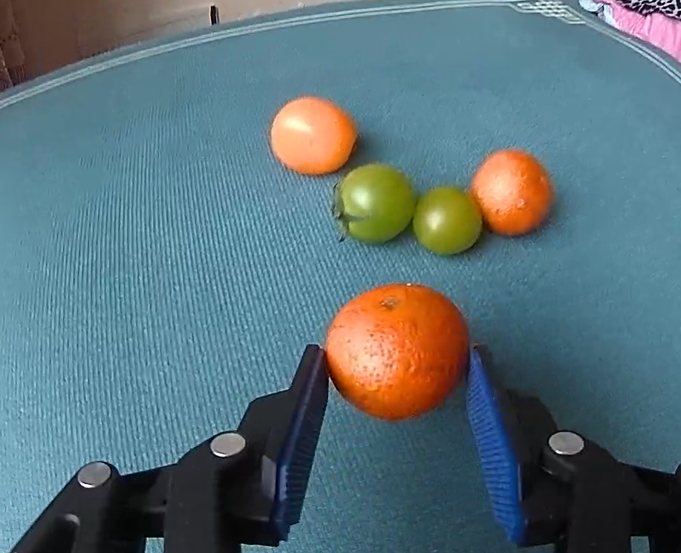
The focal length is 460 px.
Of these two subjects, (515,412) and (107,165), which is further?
(107,165)

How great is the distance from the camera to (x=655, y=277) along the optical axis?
7.40 inches

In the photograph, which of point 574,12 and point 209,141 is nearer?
point 209,141

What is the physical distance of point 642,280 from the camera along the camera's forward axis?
18.7 cm

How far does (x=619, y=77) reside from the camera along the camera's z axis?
1.032 ft

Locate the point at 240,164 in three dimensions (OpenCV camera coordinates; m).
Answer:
(-0.054, -0.059, 0.236)

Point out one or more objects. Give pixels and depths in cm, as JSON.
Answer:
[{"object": "teal tablecloth", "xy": [26, 277], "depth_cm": 18.6}, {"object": "orange tomato", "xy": [313, 134], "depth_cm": 20.8}, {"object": "orange mandarin", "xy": [396, 349], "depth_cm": 11.0}]

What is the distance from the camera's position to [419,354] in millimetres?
110

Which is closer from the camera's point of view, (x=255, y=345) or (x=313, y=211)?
(x=255, y=345)

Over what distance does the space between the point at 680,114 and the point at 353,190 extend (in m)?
0.30

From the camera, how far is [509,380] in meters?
0.16

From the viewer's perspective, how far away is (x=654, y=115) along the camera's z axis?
0.28 metres

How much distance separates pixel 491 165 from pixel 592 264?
0.228 ft

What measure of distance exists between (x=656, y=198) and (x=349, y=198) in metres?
0.19

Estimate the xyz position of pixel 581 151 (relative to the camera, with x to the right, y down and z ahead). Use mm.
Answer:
(149, -77, 248)

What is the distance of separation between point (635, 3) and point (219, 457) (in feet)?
5.33

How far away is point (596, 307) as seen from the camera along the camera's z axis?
18.0 centimetres

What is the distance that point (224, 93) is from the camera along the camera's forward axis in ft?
0.94
